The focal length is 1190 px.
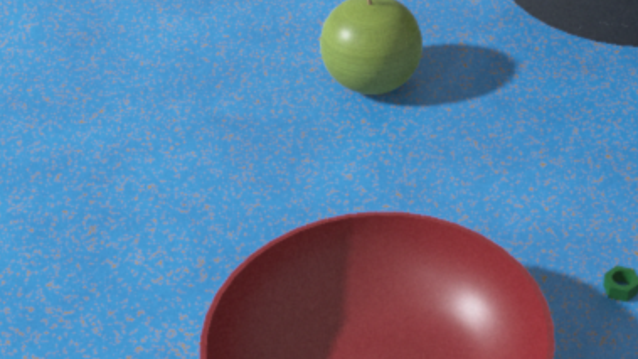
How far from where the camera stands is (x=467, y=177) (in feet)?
2.191

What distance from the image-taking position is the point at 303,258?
587 millimetres

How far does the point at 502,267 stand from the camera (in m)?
0.563

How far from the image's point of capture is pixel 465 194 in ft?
2.157

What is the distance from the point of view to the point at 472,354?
56.2 cm

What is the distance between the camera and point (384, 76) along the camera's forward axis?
0.701 meters

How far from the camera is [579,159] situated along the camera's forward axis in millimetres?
673

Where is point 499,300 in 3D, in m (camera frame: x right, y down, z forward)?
(0.086, 0.058, 0.565)

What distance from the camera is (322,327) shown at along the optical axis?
0.583 m

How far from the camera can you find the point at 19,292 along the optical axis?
624 mm
